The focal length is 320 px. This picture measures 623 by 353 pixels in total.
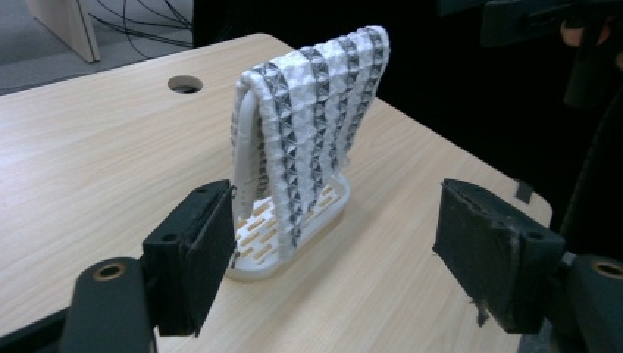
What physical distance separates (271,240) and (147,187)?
143 millimetres

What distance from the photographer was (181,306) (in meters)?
0.067

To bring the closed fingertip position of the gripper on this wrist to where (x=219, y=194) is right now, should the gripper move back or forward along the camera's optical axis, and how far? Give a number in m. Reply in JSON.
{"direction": "back", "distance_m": 0.025}

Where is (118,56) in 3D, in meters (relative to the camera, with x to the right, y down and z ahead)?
(-0.949, -0.589, 1.553)

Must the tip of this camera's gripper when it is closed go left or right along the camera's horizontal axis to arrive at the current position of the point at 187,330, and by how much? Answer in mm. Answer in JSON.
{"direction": "left", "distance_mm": 37}

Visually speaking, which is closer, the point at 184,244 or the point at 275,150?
the point at 184,244

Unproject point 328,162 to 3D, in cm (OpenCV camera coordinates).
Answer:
(1.2, -1.1, 23.8)

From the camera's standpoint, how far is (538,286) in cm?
6.6

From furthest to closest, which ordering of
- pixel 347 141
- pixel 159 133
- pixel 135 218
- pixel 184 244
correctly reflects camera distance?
pixel 159 133 → pixel 135 218 → pixel 347 141 → pixel 184 244

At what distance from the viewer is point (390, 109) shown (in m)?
0.544

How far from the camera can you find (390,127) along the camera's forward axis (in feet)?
1.662

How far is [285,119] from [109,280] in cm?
11.7

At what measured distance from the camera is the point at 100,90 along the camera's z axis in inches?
16.48

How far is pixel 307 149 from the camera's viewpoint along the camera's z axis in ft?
0.639

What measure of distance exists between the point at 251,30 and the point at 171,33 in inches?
26.84

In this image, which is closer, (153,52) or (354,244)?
(354,244)

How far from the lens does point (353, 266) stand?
31.9 cm

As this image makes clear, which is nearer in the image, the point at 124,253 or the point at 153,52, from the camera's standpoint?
the point at 124,253

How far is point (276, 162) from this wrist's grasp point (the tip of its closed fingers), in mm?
64

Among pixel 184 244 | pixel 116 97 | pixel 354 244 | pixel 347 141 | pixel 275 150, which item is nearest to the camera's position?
pixel 184 244

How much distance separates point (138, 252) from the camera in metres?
0.281

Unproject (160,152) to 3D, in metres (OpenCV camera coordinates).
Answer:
(-0.174, -0.028, 0.368)

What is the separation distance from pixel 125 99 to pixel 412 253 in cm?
40.6

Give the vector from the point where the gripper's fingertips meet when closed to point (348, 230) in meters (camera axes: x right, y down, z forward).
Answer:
(0.031, 0.051, 0.236)

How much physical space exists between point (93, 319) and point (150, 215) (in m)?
0.285

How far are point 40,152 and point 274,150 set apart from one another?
0.313m

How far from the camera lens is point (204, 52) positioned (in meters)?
0.545
